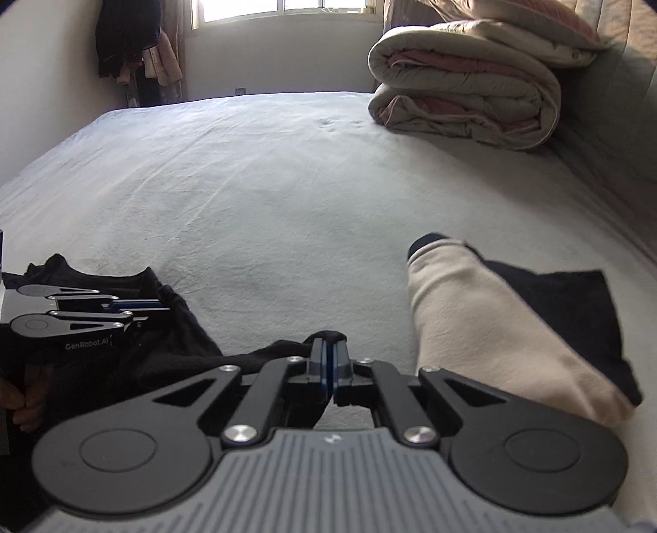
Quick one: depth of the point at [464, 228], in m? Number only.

0.349

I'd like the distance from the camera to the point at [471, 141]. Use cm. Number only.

62.4

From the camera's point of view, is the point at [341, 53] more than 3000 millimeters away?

No

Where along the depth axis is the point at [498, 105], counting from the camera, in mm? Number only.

584

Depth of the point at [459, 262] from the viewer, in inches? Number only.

9.0

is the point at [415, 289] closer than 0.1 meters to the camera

No

